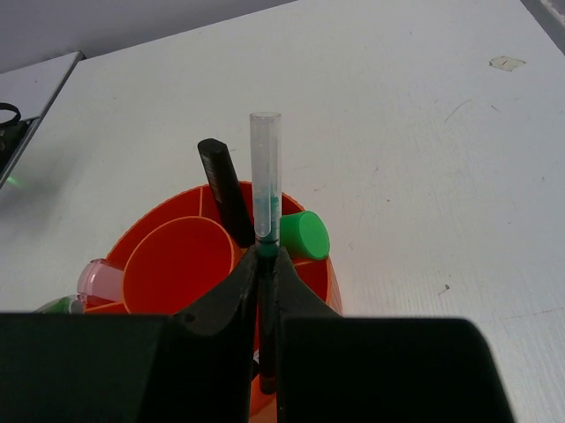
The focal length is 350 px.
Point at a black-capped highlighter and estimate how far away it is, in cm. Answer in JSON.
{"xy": [224, 190], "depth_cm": 21.1}
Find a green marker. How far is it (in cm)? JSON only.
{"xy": [305, 236], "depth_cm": 17.4}
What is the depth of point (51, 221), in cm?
40.8
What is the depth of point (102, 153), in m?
0.459
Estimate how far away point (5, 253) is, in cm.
39.7
